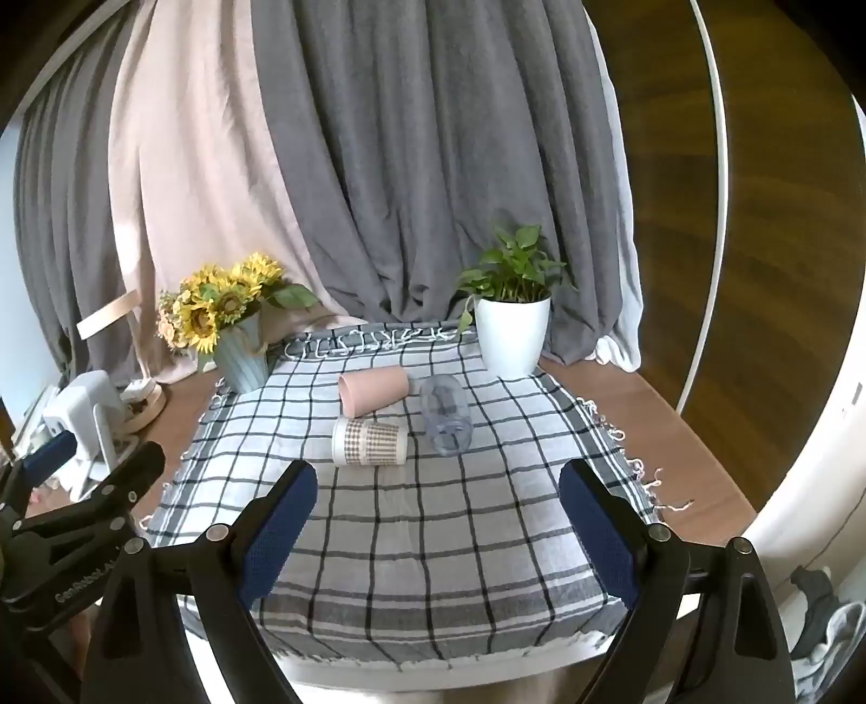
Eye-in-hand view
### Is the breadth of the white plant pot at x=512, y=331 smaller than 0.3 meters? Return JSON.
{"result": true}

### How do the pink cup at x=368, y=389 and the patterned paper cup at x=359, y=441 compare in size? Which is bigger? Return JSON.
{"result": "pink cup"}

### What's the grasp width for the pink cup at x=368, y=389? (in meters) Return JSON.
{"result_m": 0.067}

